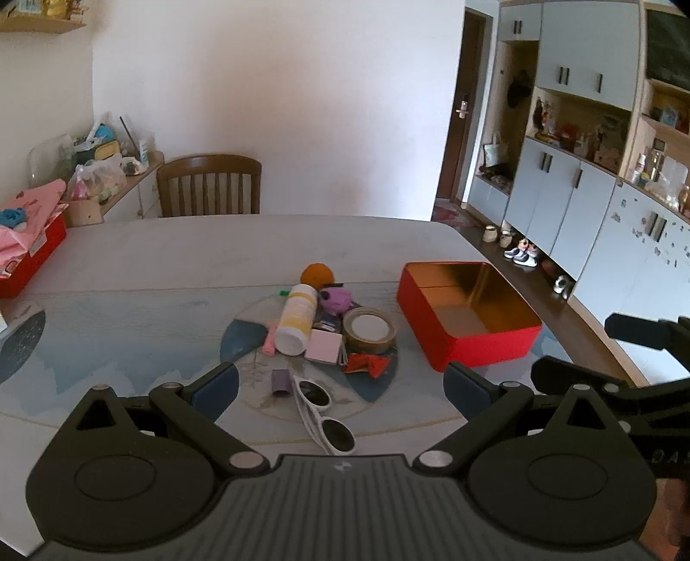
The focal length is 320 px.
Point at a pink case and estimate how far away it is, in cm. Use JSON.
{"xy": [324, 348], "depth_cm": 41.4}
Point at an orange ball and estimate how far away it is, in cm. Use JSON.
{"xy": [317, 274], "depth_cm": 49.4}
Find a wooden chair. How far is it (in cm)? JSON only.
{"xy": [209, 186], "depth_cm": 123.6}
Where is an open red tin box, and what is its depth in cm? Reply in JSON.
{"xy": [468, 315], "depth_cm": 54.3}
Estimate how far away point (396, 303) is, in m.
0.530
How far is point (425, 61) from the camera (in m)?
1.111
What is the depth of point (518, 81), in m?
2.301
